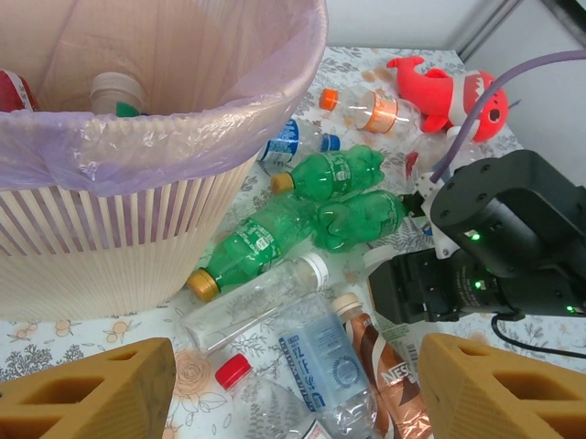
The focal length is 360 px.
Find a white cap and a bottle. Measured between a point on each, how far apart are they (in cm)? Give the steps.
White cap: at (312, 258), depth ≈ 38.4 cm
Bottle: at (328, 176), depth ≈ 43.9 cm
Difference across the image ≈ 9.7 cm
Depth difference = 43.9 − 38.4 = 5.5 cm
Distance = √(difference across the image² + depth difference²) = √(9.7² + 5.5²) = 11.2 cm
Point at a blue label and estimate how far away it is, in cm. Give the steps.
Pixel: (281, 148)
Opposite edges: (274, 162), (295, 121)
Span in the image = √((295 − 274)² + (162 − 121)²) = 46 px
True span ≈ 5.8 cm
Distance from the camera = focal length × true span / span in the image = 360 × 5.8 / 46 = 45.4 cm
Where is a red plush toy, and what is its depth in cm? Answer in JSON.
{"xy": [444, 98], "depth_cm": 60.9}
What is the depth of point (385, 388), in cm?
34.5
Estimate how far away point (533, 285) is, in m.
0.24
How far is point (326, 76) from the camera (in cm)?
61.5
